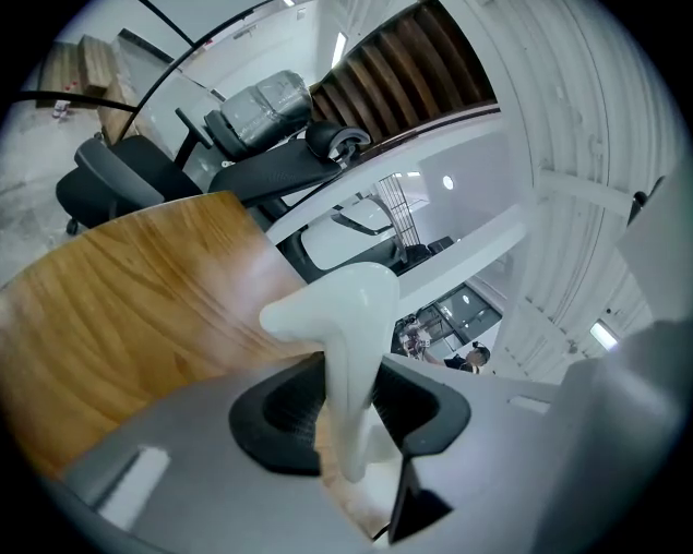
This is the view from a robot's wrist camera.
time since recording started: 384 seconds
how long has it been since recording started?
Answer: it's been 384 seconds.
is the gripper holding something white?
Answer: yes, there's a smooth white object between its black fingers.
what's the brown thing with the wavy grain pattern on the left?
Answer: it looks like a wooden tabletop.
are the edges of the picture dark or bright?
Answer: the corners are dark, with a round fisheye look to the image.
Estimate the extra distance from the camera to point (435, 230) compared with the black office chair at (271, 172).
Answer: 6.35 meters
